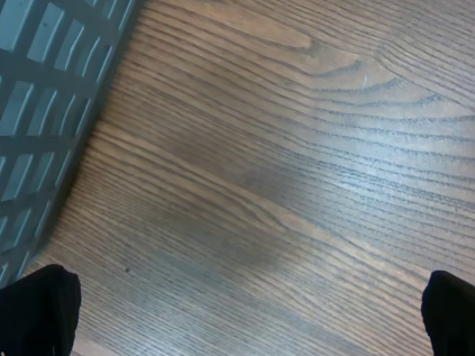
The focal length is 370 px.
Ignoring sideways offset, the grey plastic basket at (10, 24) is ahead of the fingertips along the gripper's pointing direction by 7.4 cm.
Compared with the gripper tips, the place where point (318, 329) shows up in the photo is lower.
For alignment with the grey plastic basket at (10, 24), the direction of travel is left.
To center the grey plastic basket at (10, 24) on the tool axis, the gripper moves 8.9 cm to the left and 5.8 cm up.
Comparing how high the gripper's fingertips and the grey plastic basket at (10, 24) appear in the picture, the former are lower.
